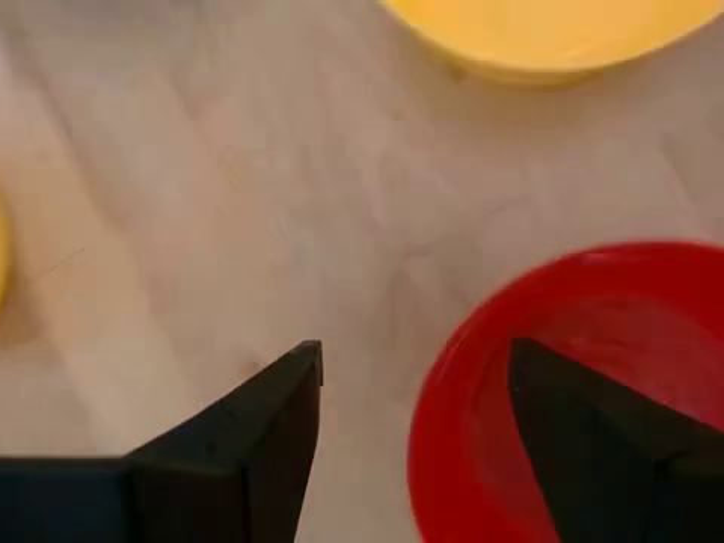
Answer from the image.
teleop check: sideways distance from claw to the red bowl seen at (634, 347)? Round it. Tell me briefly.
It comes to 7 centimetres right.
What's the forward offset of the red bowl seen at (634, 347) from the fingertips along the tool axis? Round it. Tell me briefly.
It's 3 centimetres.
